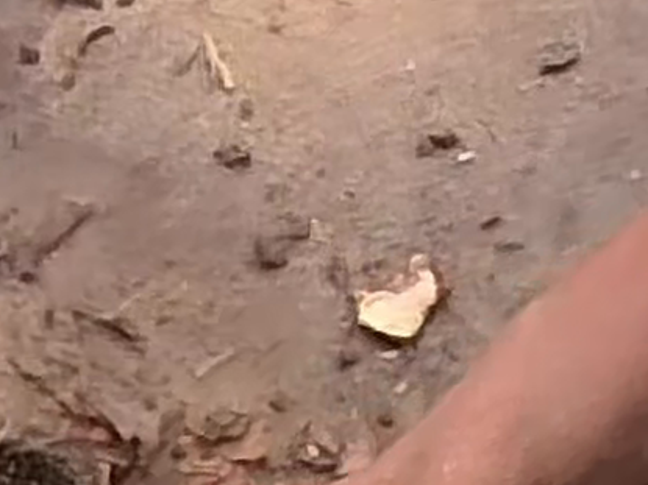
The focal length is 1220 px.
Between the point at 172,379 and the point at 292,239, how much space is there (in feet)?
0.468

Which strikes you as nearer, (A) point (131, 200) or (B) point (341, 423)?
(B) point (341, 423)

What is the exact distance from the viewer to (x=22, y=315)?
744mm

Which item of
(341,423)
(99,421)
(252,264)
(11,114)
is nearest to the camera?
(99,421)

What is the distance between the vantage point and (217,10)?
41.90 inches

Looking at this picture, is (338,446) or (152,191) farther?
(152,191)

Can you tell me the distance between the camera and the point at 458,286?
860mm

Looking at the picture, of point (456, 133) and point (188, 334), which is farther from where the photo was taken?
point (456, 133)

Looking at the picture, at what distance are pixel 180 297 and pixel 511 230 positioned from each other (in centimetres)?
24.7

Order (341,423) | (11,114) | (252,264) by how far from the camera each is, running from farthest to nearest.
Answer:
(11,114) → (252,264) → (341,423)

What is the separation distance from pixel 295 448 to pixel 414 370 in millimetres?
99

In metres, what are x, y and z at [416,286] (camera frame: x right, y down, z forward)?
(0.065, 0.031, 0.847)

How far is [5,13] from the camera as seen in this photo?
1.083 meters

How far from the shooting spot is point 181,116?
3.270ft

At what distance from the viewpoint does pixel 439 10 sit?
41.00 inches

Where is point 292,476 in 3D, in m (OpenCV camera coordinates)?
(-0.020, 0.152, 0.782)

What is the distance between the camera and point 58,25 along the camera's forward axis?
1058mm

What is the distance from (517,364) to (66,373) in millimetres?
398

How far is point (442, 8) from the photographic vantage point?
1.041 m

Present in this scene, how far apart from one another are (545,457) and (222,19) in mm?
750

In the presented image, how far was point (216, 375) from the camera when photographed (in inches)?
33.16

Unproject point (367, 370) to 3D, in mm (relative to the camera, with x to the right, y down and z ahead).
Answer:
(30, 88, 830)

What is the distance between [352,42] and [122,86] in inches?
7.60
